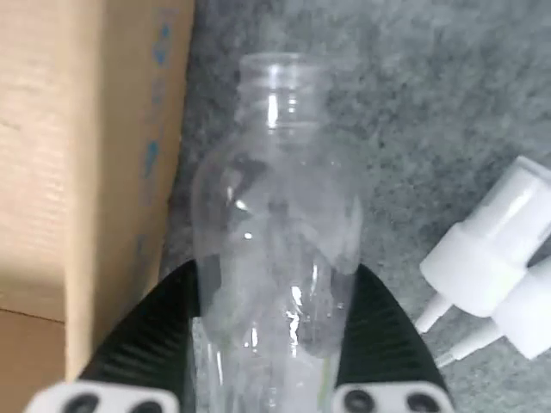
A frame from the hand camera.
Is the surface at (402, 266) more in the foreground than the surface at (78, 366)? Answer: no
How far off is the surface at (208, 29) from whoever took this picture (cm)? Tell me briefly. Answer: The distance from the camera to the surface at (208, 29) is 9.7 cm.
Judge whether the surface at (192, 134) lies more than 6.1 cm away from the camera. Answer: yes
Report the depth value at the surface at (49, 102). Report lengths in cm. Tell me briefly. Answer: The z-distance from the camera to the surface at (49, 102) is 11.1 cm.
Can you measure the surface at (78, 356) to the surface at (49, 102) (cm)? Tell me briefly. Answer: The surface at (78, 356) and the surface at (49, 102) sit about 7.2 cm from each other.
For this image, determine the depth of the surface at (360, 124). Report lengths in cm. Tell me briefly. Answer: The surface at (360, 124) lies at roughly 10.6 cm from the camera.
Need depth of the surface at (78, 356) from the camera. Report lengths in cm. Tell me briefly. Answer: The distance from the camera to the surface at (78, 356) is 8.1 cm.
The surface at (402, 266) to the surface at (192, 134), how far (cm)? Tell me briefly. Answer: Straight-line distance, the surface at (402, 266) to the surface at (192, 134): 7.7 cm.
